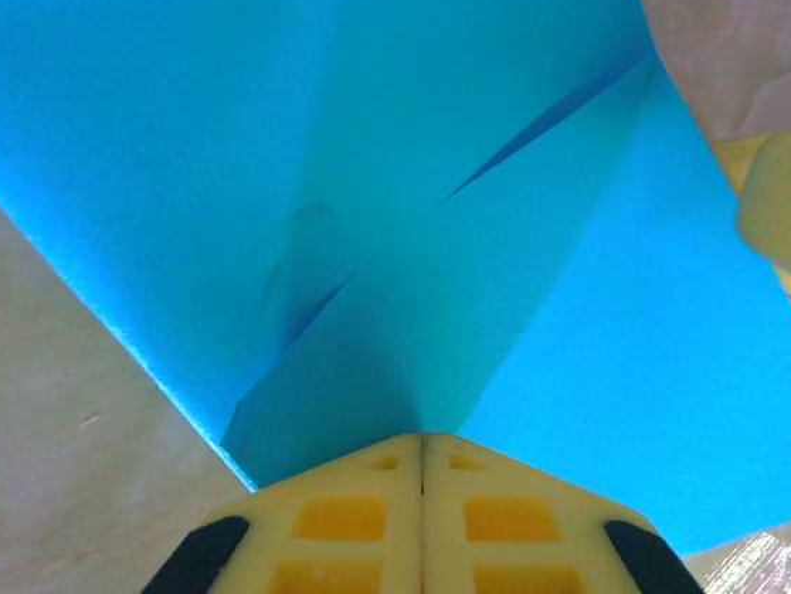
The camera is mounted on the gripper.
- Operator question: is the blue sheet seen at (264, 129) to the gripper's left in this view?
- Yes
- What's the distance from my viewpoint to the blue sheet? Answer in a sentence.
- The photo places the blue sheet at a depth of 6.9 cm.
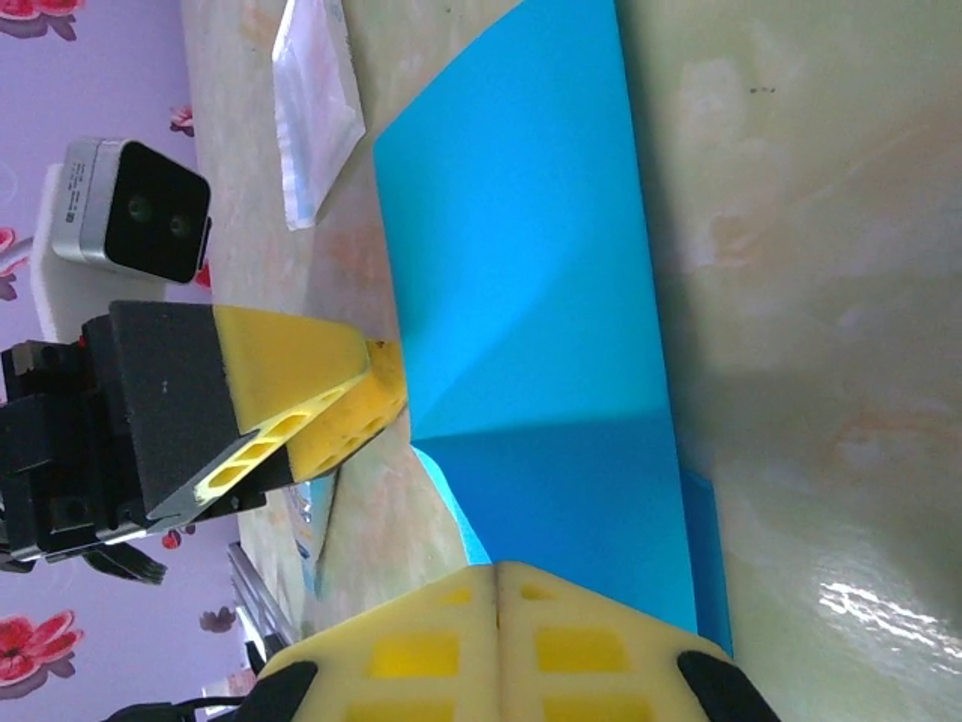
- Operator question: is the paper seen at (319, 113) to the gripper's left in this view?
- Yes
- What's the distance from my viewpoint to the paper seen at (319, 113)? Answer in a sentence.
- The photo places the paper seen at (319, 113) at a depth of 25.8 cm.
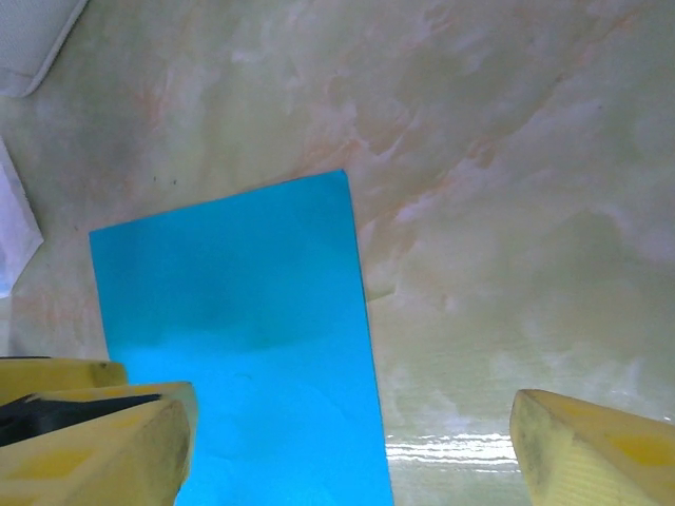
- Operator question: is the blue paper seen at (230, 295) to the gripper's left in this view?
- Yes
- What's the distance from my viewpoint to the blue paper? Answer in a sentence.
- The photo places the blue paper at a depth of 20.5 cm.
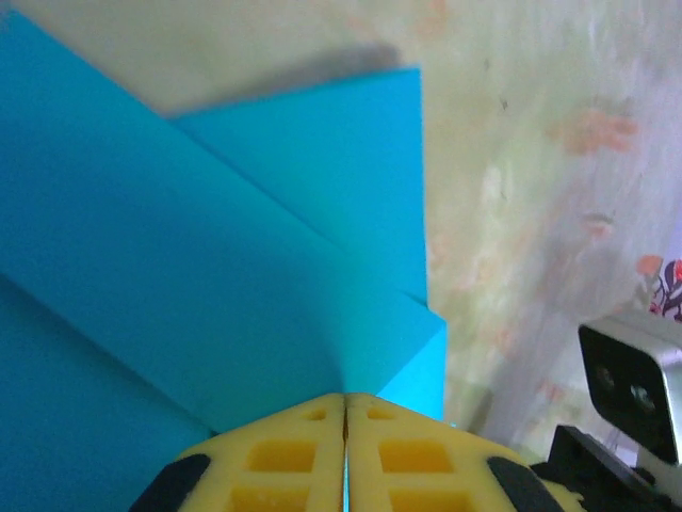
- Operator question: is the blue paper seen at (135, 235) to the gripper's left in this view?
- Yes
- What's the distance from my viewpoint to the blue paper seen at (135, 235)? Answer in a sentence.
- The photo places the blue paper seen at (135, 235) at a depth of 5.5 cm.
